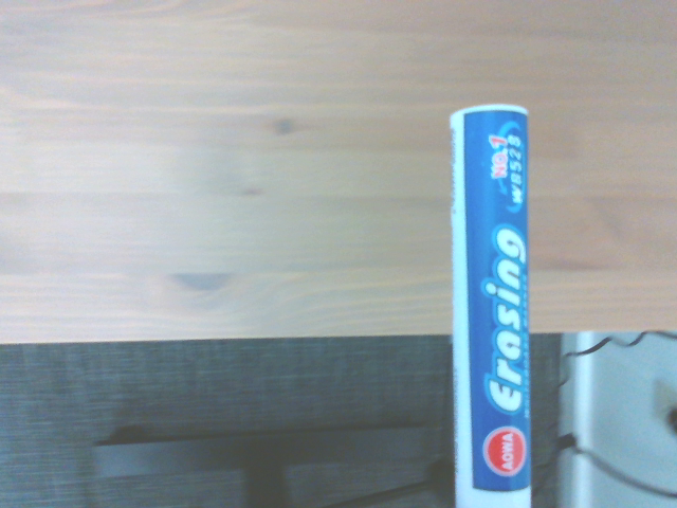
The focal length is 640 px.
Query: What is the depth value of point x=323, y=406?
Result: 46.2in
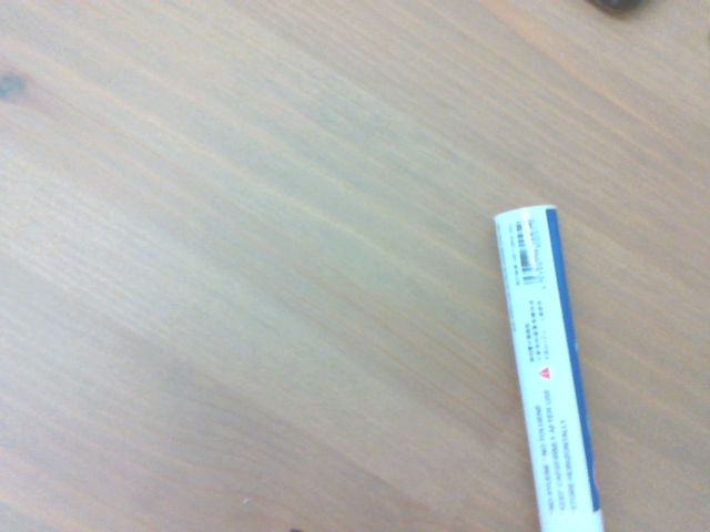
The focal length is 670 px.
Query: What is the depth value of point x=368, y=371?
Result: 7.6in
